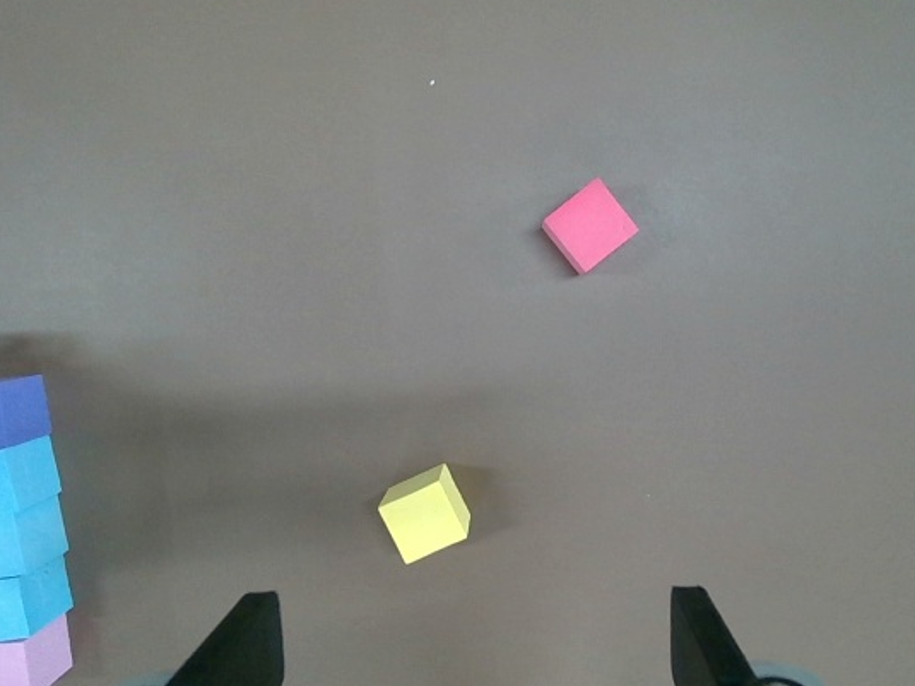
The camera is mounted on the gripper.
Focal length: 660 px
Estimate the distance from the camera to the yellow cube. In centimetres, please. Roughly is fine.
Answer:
60
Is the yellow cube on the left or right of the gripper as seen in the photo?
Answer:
left
